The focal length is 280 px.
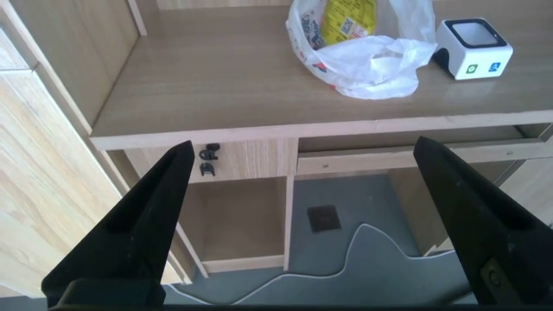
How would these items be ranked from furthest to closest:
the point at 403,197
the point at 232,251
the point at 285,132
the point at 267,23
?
the point at 403,197 → the point at 232,251 → the point at 267,23 → the point at 285,132

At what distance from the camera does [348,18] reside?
441 mm

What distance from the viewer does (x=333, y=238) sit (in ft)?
3.348

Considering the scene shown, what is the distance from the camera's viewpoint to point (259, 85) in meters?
0.483

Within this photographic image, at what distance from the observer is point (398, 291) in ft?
3.003

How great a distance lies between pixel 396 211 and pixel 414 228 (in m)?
0.092

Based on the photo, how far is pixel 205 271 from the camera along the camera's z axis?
34.55 inches

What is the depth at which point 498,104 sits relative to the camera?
465mm

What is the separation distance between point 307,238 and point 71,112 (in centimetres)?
82.5

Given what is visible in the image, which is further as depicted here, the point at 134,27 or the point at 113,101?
the point at 134,27

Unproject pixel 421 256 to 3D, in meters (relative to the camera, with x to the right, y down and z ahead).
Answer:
(0.506, 0.331, 0.985)

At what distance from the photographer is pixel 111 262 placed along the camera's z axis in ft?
0.230

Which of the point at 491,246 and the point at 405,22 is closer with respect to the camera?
the point at 491,246

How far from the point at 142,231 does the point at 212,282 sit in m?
0.931

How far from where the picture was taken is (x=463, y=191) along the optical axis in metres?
0.093

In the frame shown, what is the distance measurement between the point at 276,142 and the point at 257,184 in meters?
0.561

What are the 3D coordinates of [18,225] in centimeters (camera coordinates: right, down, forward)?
(-50.2, 12.2, 53.3)

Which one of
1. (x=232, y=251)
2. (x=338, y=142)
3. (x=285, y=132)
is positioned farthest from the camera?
(x=232, y=251)

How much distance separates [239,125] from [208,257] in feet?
1.858

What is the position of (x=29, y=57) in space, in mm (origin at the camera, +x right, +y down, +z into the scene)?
(-285, -121, 315)

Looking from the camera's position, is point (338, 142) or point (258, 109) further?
point (338, 142)

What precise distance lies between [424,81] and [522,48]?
296 mm

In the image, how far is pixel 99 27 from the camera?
43.8cm
